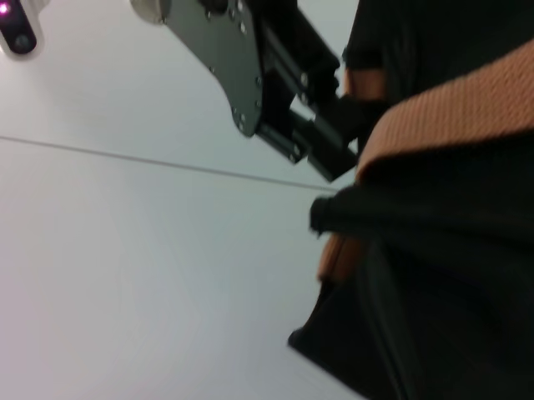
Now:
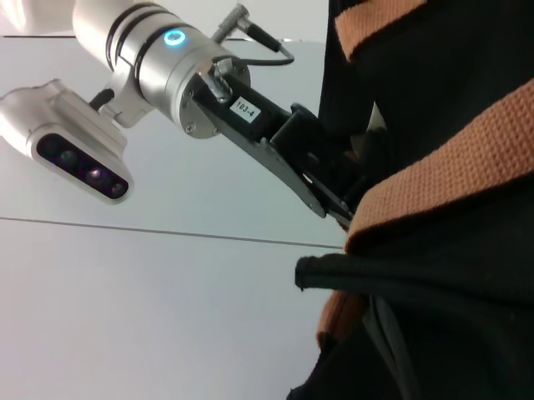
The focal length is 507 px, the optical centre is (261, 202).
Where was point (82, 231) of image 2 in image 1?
[93, 160]
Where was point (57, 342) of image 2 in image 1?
[64, 266]
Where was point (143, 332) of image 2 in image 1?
[150, 263]
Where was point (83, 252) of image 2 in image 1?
[93, 181]
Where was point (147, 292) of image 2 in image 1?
[155, 224]
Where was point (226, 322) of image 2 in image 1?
[232, 260]
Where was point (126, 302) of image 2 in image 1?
[134, 233]
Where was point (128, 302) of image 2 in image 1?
[136, 233]
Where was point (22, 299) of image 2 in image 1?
[32, 222]
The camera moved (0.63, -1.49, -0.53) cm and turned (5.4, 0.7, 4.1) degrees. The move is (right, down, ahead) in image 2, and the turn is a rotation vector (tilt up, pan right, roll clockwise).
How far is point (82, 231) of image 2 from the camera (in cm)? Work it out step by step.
Same point in image 1: (93, 160)
Lens distortion: small
Without the rotation = (93, 160) rotated by (-5.4, -0.7, -4.1) degrees = (86, 220)
Parallax in y = 220 - 231 = -11 px
Pixels from centre = 220 - 202 = 18 px
Depth = (focal length * move down - pixels from centre * move ahead) / parallax = (507 * (-1.49) - 18 * (-0.53)) / (-11) = (-755.43 - (-9.54)) / (-11) = -745.89 / (-11) = 67.8 cm
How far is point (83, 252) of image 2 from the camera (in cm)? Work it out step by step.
Same point in image 1: (93, 181)
Lens distortion: small
Without the rotation = (93, 181) rotated by (-5.4, -0.7, -4.1) degrees = (86, 241)
Parallax in y = 241 - 252 = -11 px
Pixels from centre = 241 - 202 = 39 px
Depth = (focal length * move down - pixels from centre * move ahead) / parallax = (507 * (-1.49) - 39 * (-0.53)) / (-11) = (-755.43 - (-20.67)) / (-11) = -734.76 / (-11) = 66.8 cm
